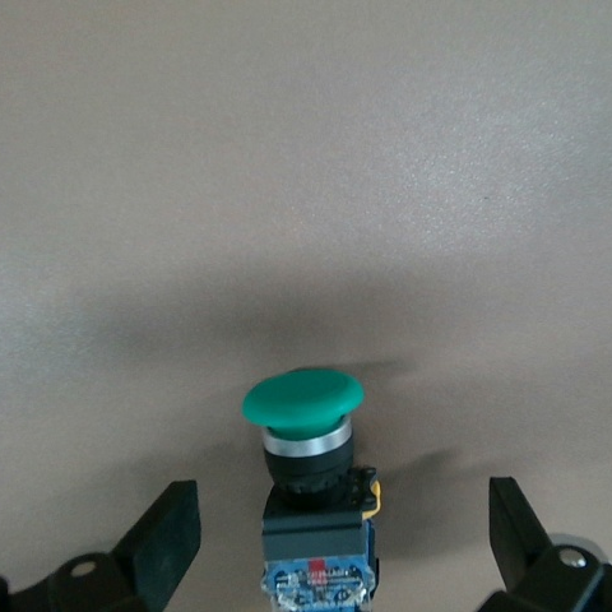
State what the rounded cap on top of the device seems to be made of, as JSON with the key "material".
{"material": "plastic"}
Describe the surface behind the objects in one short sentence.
It is a plain, smooth greyish-beige surface with soft shadows and a slight sheen.
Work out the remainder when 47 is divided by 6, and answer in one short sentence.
The remainder is 5.
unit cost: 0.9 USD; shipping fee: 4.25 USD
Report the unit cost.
0.9 USD
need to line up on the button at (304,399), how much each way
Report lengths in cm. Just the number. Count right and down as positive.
[-1.3, -3.1]
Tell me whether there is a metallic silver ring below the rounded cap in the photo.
Yes, there is.
